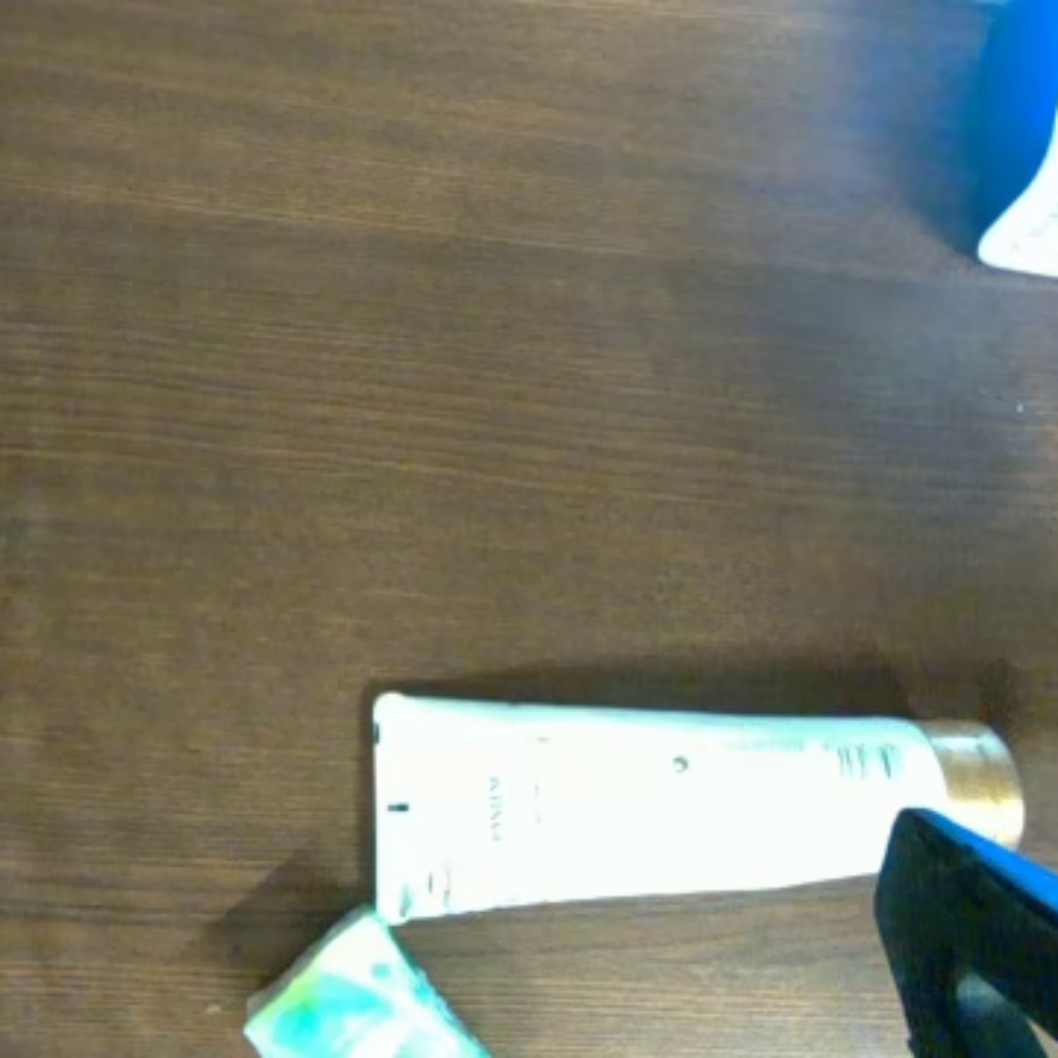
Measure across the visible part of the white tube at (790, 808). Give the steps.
True span ~ 23.1 cm
Edge pixels: (377, 808), (1021, 808)
Span in pixels = 1021 - 377 = 644 px
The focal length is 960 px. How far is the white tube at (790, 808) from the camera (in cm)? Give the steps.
Depth = focal length * true span / span in pixels = 960 * 23.1 / 644 = 34.4 cm
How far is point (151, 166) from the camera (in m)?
0.39
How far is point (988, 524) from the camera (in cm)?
38.8
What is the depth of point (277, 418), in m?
0.37
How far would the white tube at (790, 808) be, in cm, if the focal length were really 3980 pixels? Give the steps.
Depth = focal length * true span / span in pixels = 3980 * 23.1 / 644 = 142.8 cm
